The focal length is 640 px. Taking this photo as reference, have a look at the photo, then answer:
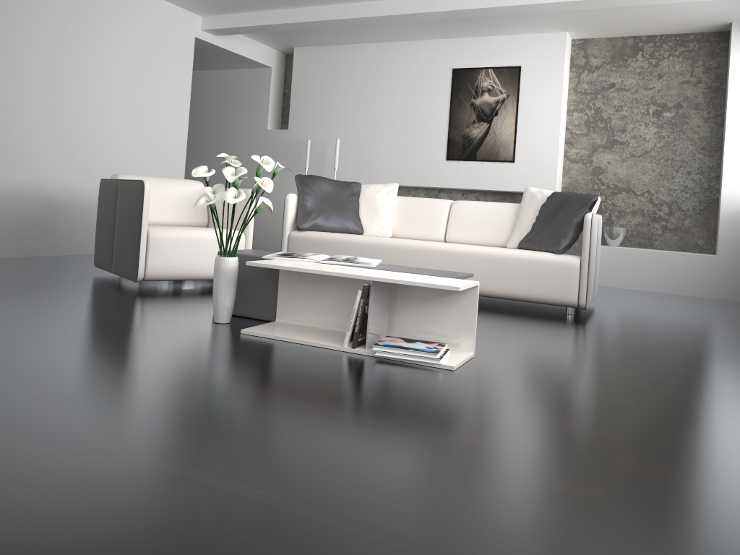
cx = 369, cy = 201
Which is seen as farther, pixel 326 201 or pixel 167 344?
pixel 326 201

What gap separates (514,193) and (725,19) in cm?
252

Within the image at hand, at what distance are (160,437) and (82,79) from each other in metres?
4.74

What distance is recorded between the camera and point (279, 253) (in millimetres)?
3243

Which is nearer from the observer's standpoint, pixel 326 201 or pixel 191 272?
pixel 191 272

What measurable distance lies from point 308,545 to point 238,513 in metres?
0.17

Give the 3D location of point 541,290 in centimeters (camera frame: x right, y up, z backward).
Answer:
(109, -57, -405)

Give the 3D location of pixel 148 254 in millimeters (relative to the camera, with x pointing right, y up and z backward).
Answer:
(-1321, -320, -3795)

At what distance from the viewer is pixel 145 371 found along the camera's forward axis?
6.83 ft

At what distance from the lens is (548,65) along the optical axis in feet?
21.2

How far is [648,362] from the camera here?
2.79 m

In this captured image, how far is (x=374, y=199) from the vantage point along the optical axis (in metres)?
5.14

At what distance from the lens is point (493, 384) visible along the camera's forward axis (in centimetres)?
223

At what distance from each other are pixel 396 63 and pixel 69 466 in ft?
20.7

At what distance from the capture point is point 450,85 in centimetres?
691

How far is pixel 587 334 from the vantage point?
134 inches

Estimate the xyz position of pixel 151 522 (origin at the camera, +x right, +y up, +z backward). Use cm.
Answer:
(-39, -57, -113)

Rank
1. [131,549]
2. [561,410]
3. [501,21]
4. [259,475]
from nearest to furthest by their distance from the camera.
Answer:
[131,549]
[259,475]
[561,410]
[501,21]

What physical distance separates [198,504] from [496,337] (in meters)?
2.14

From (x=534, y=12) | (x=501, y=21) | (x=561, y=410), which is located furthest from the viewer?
(x=501, y=21)

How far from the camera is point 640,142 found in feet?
20.7

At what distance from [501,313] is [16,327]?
260 cm

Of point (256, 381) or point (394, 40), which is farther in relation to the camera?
point (394, 40)
